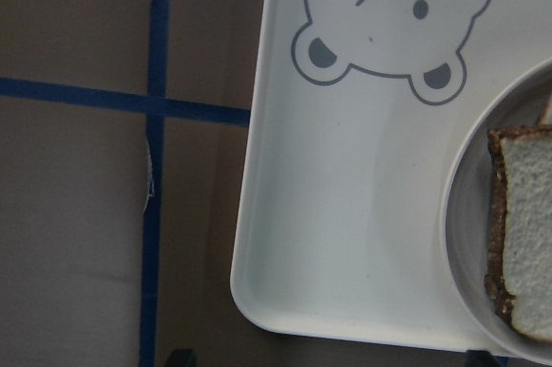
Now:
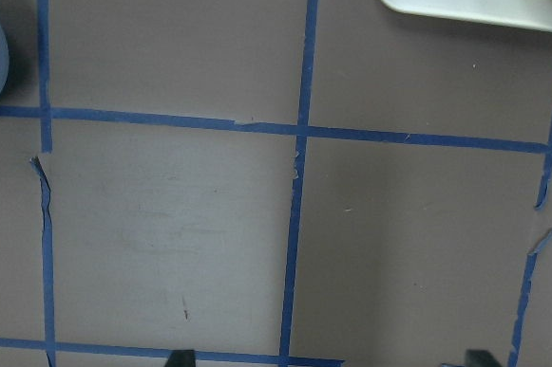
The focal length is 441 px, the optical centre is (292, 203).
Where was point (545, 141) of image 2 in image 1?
out of view
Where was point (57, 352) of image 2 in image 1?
out of view
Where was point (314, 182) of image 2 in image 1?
out of view
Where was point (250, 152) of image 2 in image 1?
out of view
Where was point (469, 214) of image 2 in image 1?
out of view
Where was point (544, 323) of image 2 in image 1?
out of view
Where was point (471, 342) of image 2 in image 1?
out of view
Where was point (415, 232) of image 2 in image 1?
out of view
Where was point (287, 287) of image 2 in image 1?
out of view
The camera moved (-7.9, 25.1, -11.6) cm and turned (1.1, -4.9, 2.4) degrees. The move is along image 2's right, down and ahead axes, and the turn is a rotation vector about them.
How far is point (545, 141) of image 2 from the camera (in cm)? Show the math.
In image 1: out of view, so can't triangulate
Depth by eye ≈ 41.7 cm
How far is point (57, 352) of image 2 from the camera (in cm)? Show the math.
In image 1: out of view, so can't triangulate
Depth by eye ≈ 45.2 cm
